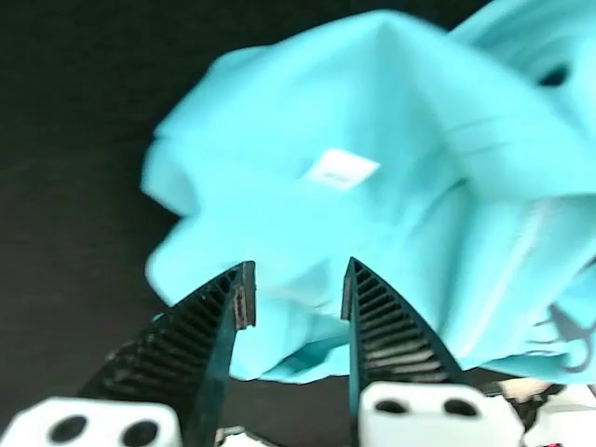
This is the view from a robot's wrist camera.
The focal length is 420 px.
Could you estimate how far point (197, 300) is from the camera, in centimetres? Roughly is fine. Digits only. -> 11
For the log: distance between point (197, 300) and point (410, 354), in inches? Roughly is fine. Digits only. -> 2
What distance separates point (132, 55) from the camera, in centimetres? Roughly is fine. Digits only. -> 14
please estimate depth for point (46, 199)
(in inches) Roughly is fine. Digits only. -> 7
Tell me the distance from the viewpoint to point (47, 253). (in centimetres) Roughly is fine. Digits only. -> 18
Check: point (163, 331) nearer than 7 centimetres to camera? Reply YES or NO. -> NO
